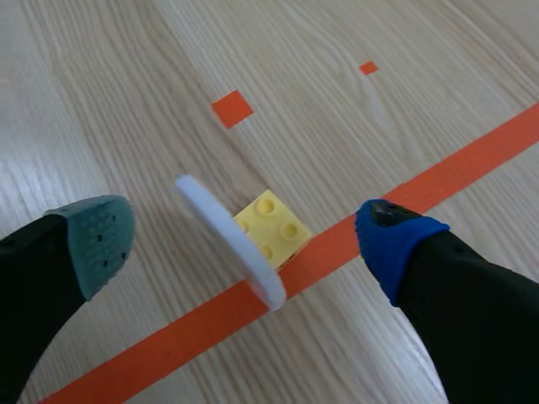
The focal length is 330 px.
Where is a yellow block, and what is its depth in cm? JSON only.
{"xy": [266, 220], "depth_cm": 15.8}
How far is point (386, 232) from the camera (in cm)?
9.7
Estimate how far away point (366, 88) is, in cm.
20.5
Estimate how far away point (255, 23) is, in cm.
22.1
